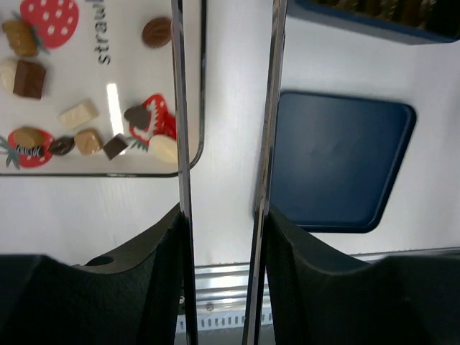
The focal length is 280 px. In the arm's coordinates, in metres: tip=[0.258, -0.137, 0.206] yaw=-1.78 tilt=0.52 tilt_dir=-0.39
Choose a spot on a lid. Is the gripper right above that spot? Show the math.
Lid: at (338, 165)
Where the gripper would land: (208, 130)
Offset right in the picture ≈ 0.168 m
Offset up in the picture ≈ -0.050 m
Picture right, in the arm's axes = (cos(yaw), sin(yaw)) = (cos(-1.78), sin(-1.78)) = (-0.208, -0.978)
Picture up, in the arm's axes = (-sin(yaw), cos(yaw)) = (0.978, -0.208)
Move = offset right · picture right + offset up · picture up = 0.168 · (-0.208, -0.978) + (-0.050) · (0.978, -0.208) = (-0.084, -0.154) m
New position = tip + move = (0.258, -0.137) + (-0.084, -0.154) = (0.174, -0.291) m
Distance to move = √((-0.084)² + (-0.154)²) = 0.175 m
Lined up (within 0.02 m)? 0.175 ≥ 0.02, so no
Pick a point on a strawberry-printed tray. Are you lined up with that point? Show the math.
Strawberry-printed tray: at (144, 79)
Where the gripper would land: (208, 130)
Offset right in the picture ≈ -0.067 m
Offset up in the picture ≈ 0.056 m
Picture right, in the arm's axes = (cos(yaw), sin(yaw)) = (cos(-1.78), sin(-1.78)) = (-0.208, -0.978)
Picture up, in the arm's axes = (-sin(yaw), cos(yaw)) = (0.978, -0.208)
Move = offset right · picture right + offset up · picture up = -0.067 · (-0.208, -0.978) + 0.056 · (0.978, -0.208) = (0.069, 0.054) m
New position = tip + move = (0.258, -0.137) + (0.069, 0.054) = (0.327, -0.083) m
Distance to move = √(0.069² + 0.054²) = 0.088 m
Lined up (within 0.02 m)? 0.088 ≥ 0.02, so no
